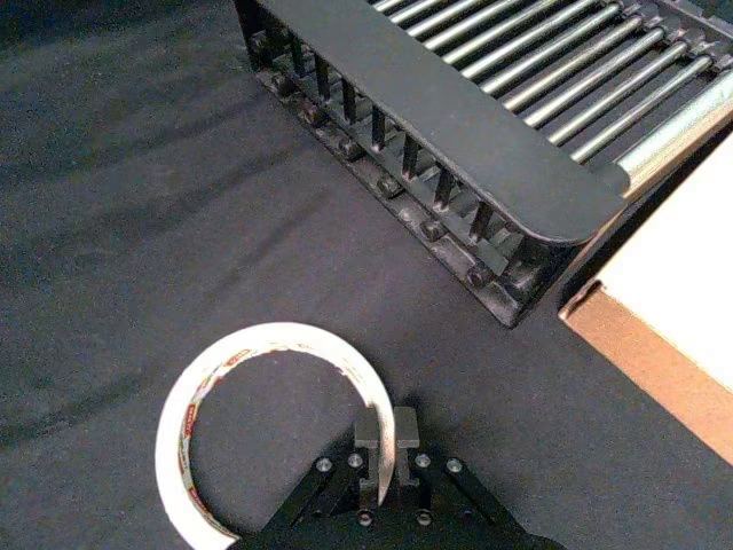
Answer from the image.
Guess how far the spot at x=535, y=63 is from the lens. 265 millimetres.
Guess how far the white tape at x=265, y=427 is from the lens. 187 millimetres.
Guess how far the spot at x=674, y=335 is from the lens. 161 millimetres.
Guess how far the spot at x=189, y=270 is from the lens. 222 millimetres.
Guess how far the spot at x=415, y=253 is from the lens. 224 millimetres.
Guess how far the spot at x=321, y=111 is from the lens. 254 millimetres.
